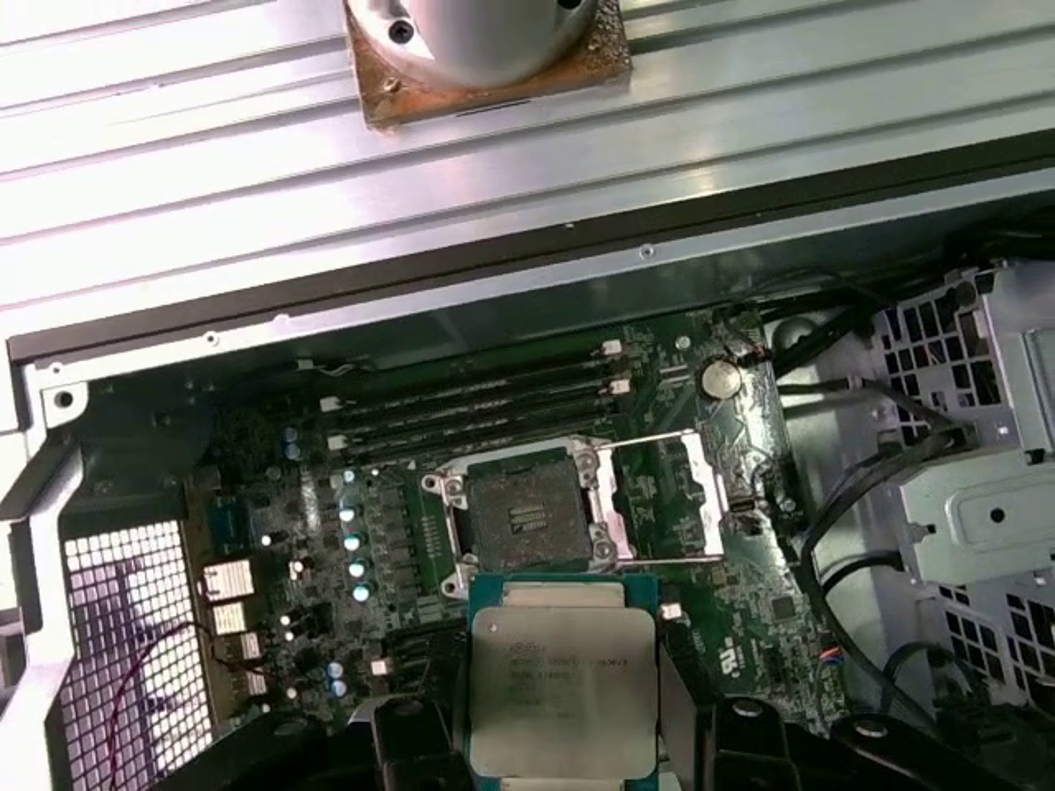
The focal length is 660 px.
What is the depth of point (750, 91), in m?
0.376
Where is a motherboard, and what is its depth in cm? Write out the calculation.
Location: (353, 495)
Endpoints: (200, 590), (804, 514)
Apparent size = √((804 − 200)² + (590 − 514)²) = 609 px
Real size ≈ 30.6 cm
Distance = focal length × real size / apparent size = 660 × 30.6 / 609 = 33.2 cm
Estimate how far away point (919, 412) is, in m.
0.324
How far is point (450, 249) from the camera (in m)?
0.202
